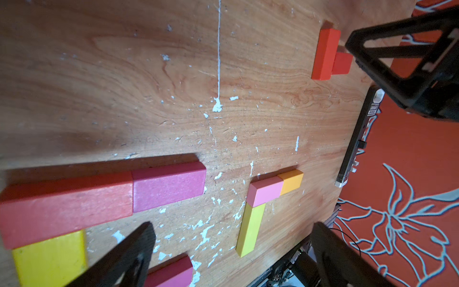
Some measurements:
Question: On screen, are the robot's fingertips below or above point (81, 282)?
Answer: above

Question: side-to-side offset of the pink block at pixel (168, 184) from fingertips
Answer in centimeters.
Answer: left by 5.3 centimeters

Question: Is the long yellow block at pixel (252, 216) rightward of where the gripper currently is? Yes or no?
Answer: yes

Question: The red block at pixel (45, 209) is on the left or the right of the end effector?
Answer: left

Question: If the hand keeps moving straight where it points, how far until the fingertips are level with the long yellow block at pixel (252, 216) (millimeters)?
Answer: 98 millimeters

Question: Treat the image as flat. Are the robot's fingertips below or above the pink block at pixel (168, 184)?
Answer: below

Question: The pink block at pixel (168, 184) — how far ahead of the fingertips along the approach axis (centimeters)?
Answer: 4.0 centimeters

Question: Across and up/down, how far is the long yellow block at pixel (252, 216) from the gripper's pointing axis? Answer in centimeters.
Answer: right by 3.0 centimeters, down by 11.2 centimeters

